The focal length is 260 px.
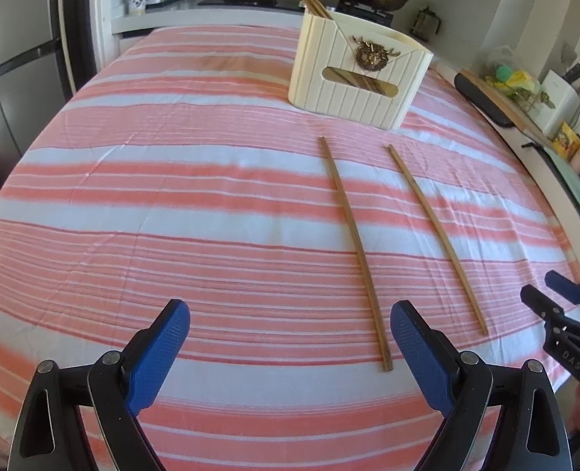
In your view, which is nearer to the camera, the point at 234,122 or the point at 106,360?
the point at 106,360

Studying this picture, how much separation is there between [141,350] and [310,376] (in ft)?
0.34

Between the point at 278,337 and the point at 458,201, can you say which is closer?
the point at 278,337

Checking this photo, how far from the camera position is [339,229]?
20.8 cm

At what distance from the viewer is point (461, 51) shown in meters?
0.71

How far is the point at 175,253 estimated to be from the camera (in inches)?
6.69

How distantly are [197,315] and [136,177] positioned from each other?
0.14 metres

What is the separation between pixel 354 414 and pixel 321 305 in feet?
0.25

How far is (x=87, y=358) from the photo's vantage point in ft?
0.37

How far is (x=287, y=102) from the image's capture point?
310 mm

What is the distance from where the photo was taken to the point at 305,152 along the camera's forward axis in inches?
10.07

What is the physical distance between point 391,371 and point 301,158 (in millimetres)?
201

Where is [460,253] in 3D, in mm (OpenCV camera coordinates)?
(168, 18, 220)

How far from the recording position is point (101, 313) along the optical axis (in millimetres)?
133

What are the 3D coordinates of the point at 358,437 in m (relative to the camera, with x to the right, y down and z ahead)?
(0.041, 0.121, 0.119)

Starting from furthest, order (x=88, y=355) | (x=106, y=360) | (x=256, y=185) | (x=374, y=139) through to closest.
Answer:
1. (x=374, y=139)
2. (x=256, y=185)
3. (x=88, y=355)
4. (x=106, y=360)

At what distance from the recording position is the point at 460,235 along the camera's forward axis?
0.23 metres

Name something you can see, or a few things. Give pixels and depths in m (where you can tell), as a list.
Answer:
- fridge [4, 74]
- cream utensil box [358, 74]: 0.260 m
